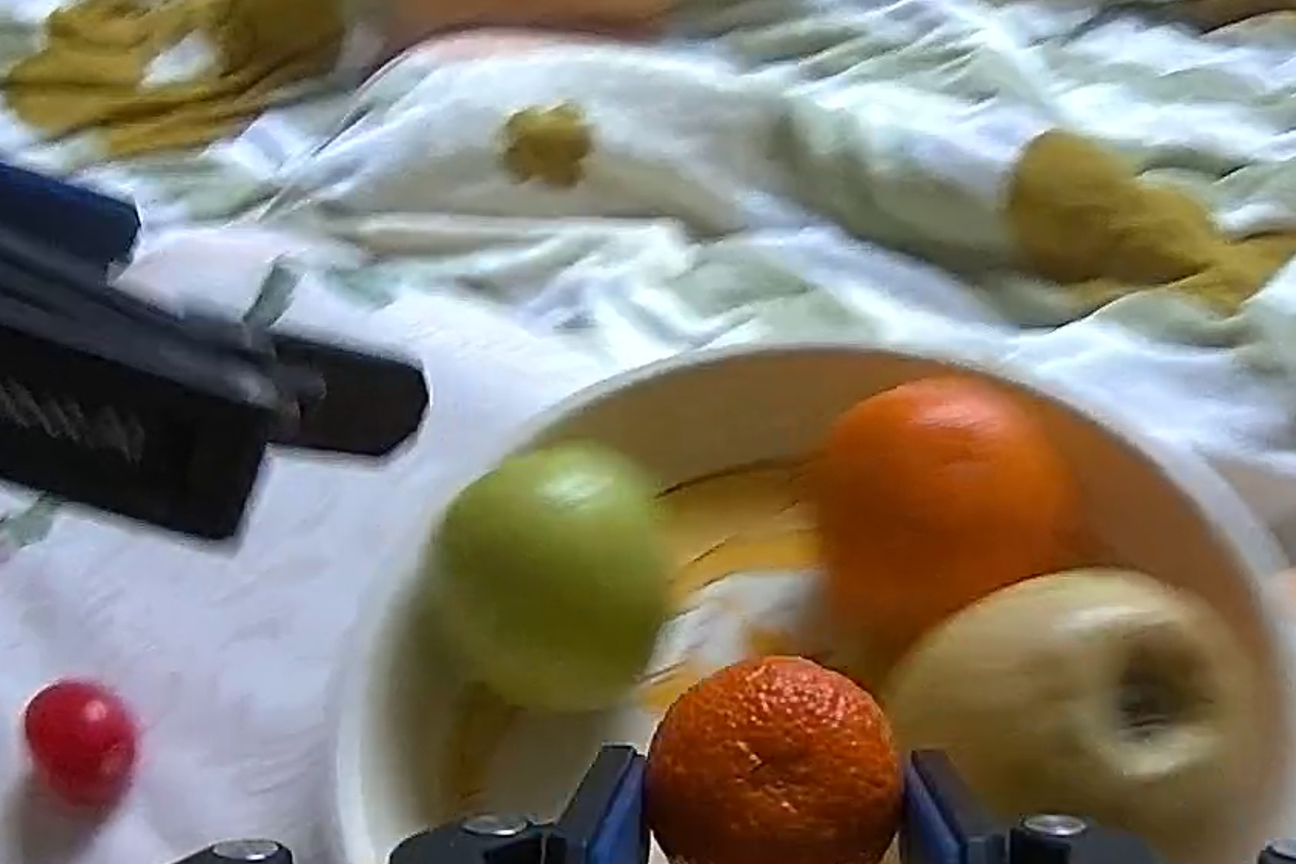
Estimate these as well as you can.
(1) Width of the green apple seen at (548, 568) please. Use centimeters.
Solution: approx. 4.9 cm
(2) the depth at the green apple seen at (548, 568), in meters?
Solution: approx. 0.211 m
